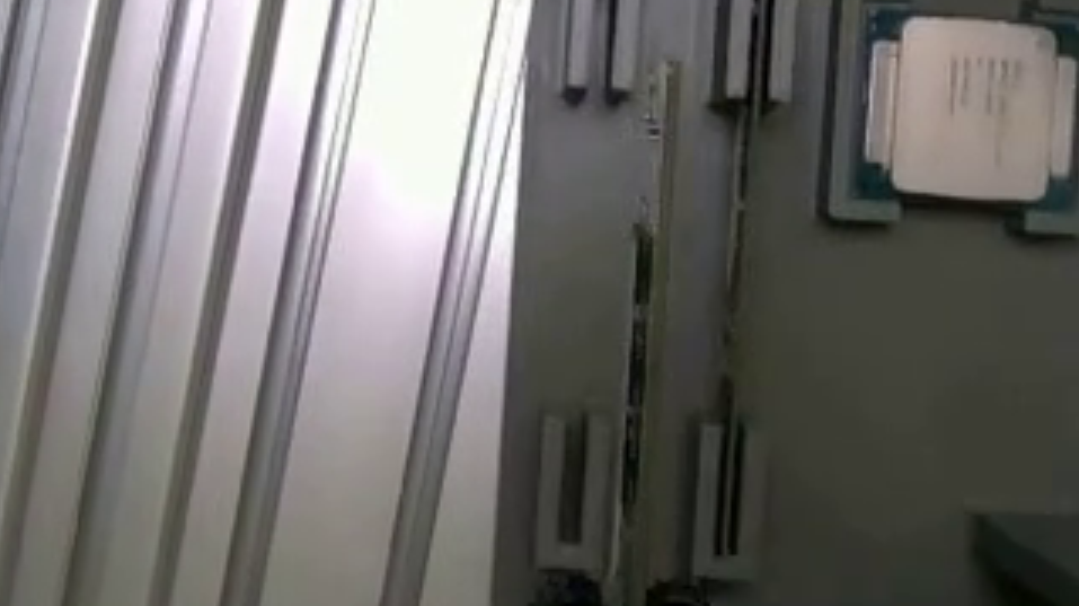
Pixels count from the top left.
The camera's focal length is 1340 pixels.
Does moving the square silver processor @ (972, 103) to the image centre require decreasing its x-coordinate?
Yes.
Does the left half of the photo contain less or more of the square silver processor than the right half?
Less.
